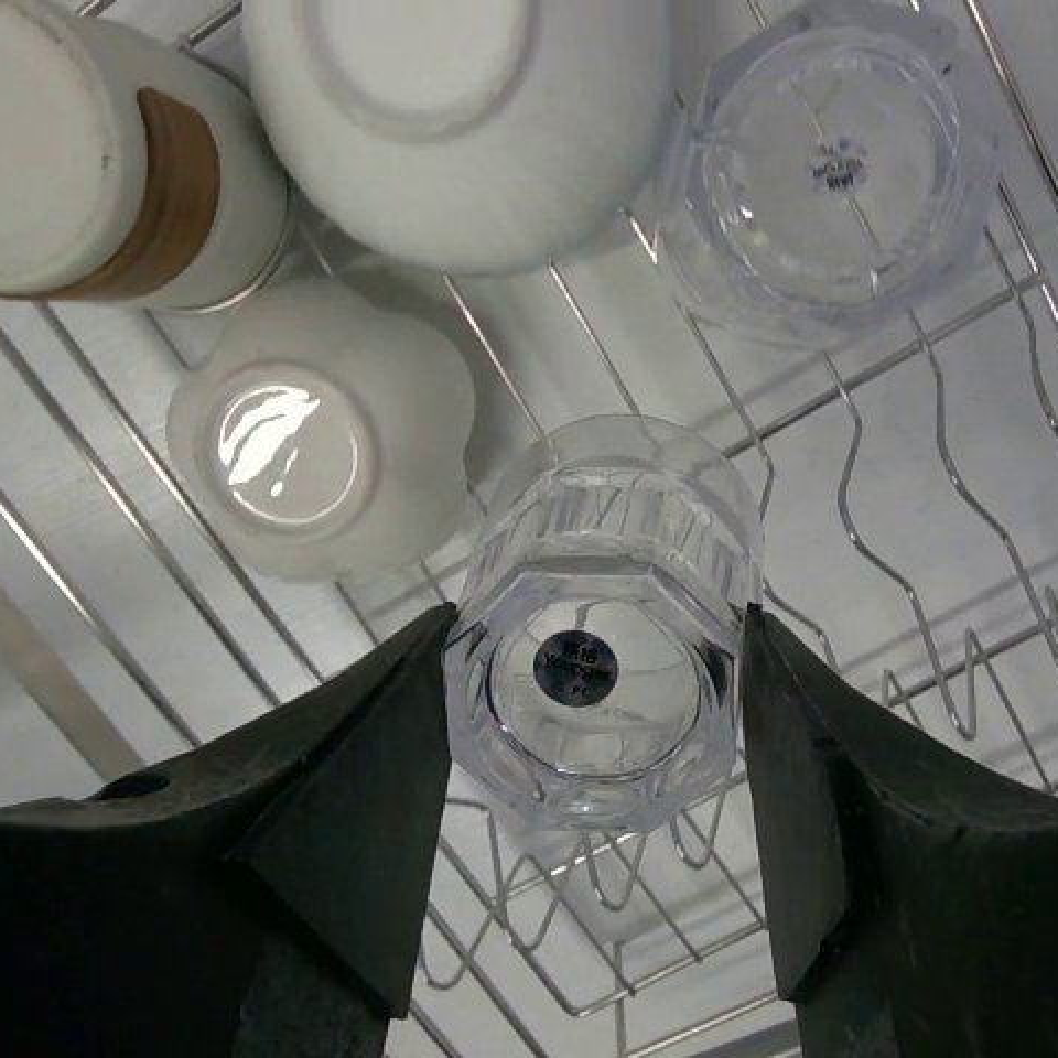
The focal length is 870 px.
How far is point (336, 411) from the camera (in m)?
0.243
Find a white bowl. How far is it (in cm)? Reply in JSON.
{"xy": [320, 428], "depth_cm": 24.4}
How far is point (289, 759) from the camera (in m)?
0.084
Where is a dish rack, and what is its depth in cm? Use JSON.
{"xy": [889, 446], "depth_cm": 30.5}
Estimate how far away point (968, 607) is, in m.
0.321
